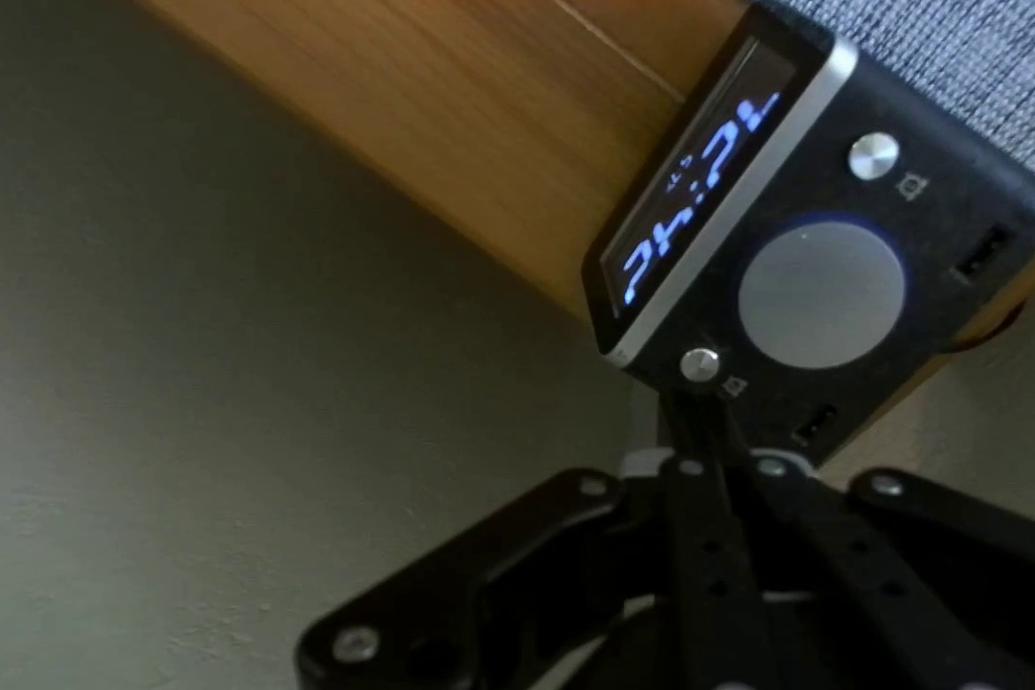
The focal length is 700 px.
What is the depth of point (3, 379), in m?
0.361
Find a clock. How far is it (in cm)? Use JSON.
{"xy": [802, 241], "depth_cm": 16.8}
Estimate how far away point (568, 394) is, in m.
0.656
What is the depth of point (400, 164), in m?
0.240
